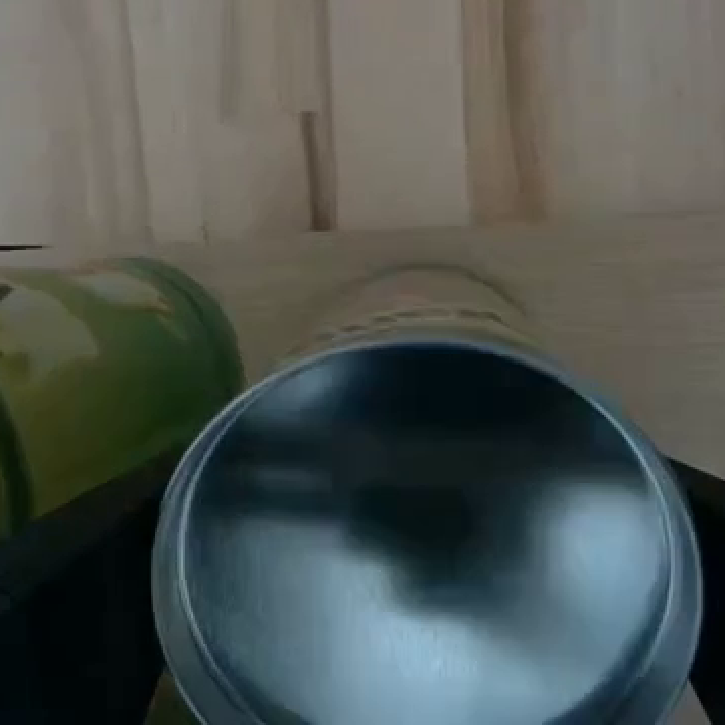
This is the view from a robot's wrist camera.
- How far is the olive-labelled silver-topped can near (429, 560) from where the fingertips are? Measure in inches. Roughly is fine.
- I'd put it at 1 in.
